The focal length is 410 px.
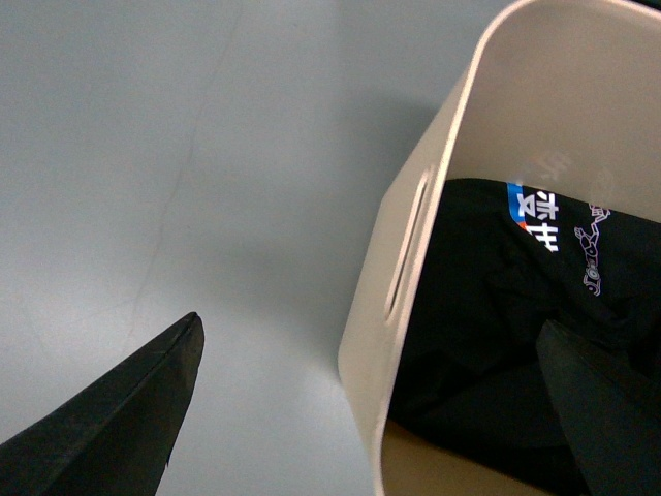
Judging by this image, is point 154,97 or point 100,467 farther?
point 154,97

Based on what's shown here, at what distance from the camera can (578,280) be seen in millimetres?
352

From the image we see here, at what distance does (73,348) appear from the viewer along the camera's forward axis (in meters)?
0.352

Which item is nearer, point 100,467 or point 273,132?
point 100,467

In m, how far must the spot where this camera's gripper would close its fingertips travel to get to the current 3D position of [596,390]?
0.048

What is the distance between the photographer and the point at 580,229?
361 millimetres

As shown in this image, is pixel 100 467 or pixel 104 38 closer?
pixel 100 467

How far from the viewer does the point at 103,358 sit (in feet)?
1.158

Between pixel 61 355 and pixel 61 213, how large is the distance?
0.126m

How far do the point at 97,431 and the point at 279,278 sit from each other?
1.029 ft

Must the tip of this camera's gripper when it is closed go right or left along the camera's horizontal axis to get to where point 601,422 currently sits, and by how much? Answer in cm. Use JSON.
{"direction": "right", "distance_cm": 4.3}

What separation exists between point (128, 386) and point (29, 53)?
45.5 centimetres

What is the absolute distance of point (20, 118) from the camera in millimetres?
377

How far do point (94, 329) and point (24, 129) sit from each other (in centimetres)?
19.7

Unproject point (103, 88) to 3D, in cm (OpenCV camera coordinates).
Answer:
(-21.5, -15.8, 38.9)

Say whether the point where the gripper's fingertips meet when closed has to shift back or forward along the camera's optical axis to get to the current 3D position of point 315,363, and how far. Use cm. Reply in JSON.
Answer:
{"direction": "forward", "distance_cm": 26.6}

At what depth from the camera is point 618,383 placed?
0.077 meters

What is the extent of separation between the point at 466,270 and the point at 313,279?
0.134m

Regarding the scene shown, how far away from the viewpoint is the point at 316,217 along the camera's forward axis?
38.8 centimetres

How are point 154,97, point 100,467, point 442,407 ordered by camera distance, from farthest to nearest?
1. point 154,97
2. point 442,407
3. point 100,467

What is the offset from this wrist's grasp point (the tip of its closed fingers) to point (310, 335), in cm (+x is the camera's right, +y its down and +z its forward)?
(-2.8, 5.4, 27.0)

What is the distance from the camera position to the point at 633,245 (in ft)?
1.170

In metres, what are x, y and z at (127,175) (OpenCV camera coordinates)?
(-0.187, -0.073, 0.379)

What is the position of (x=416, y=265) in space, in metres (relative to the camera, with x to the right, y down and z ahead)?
(0.033, 0.004, 0.156)

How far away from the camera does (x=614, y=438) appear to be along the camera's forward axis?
7.8 cm

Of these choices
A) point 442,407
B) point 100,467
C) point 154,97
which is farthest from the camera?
point 154,97

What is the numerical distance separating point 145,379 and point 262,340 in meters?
0.298
